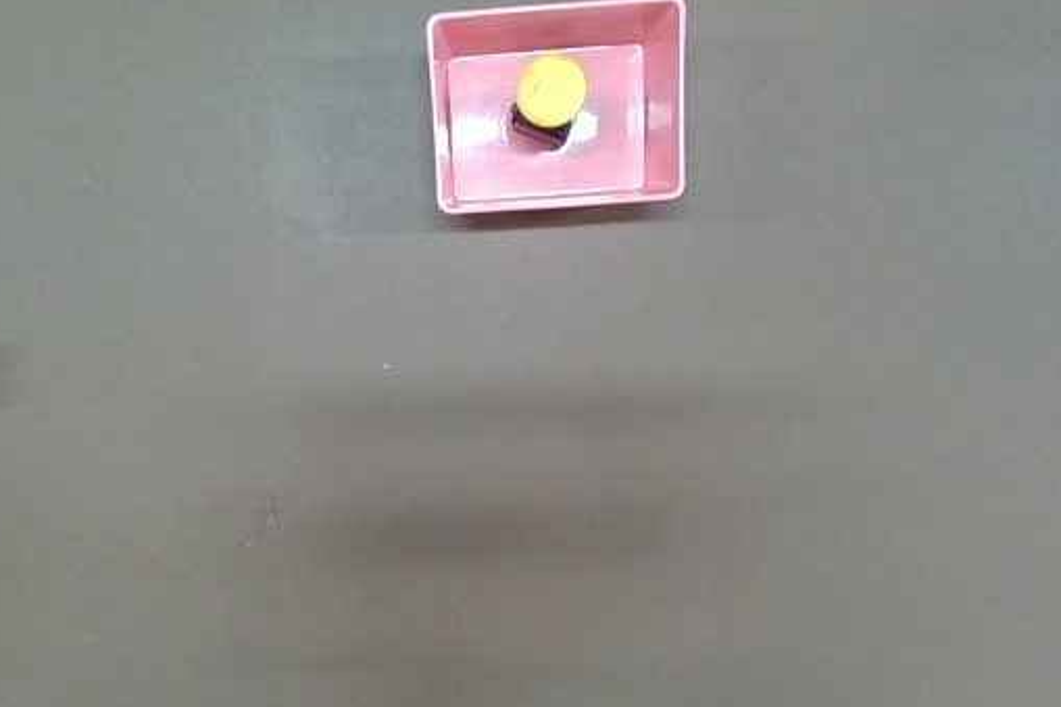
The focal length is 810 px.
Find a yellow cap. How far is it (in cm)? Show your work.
Pixel: (551, 82)
Opposite edges: (550, 55), (550, 128)
Size in the image = 128 - 55 = 73 px
Real size: about 3.9 cm
Distance from the camera = focal length * real size / size in the image = 810 * 3.9 / 73 = 43.3 cm
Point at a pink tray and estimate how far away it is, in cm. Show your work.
Pixel: (622, 155)
Opposite edges: (554, 5), (568, 205)
Size in the image = sqrt((568 - 554)^2 + (205 - 5)^2) = 200 px
Real size: about 12.1 cm
Distance from the camera = focal length * real size / size in the image = 810 * 12.1 / 200 = 49.0 cm
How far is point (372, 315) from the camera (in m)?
0.56
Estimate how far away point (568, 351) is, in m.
0.56
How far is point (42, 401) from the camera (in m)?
0.58
